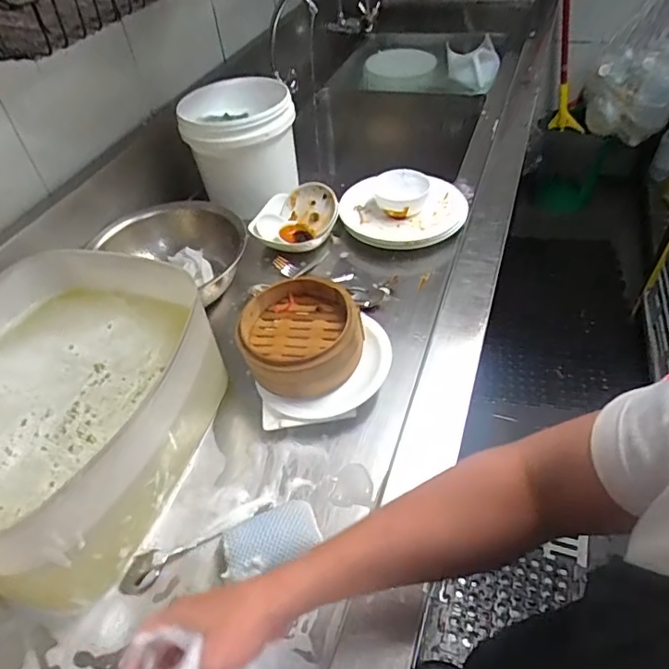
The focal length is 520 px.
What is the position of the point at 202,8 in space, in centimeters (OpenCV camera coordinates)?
(-26.9, -66.5, 105.4)

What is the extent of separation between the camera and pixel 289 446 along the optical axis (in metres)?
0.66

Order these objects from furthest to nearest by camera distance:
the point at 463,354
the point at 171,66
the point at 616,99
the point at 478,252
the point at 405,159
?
the point at 616,99
the point at 405,159
the point at 171,66
the point at 478,252
the point at 463,354

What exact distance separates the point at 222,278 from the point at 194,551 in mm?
427

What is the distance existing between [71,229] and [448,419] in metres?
0.76

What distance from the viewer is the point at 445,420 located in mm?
773

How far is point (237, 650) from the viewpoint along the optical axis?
1.285ft

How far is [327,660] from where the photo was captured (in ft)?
1.64

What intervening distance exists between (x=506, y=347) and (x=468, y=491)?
61.13 inches

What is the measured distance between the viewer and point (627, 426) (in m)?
0.33

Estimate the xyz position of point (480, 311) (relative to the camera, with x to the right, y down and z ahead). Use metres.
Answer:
(0.222, -0.035, 0.787)

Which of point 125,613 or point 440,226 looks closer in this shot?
point 125,613

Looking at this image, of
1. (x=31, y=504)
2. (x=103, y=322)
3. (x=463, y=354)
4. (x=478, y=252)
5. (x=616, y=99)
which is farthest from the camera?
(x=616, y=99)

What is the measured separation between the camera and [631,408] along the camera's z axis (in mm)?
337

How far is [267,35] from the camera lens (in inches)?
44.36

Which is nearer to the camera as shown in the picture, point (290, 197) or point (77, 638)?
point (77, 638)

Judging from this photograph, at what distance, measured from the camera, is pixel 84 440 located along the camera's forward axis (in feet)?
1.83

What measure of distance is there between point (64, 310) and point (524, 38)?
2.26 metres

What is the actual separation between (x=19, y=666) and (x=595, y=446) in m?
0.58

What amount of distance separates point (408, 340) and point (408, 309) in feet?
0.26

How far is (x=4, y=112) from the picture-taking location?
0.75 m

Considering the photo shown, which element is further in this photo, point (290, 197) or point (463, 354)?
point (290, 197)

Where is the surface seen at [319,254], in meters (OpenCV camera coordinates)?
(-0.028, -0.145, 0.936)
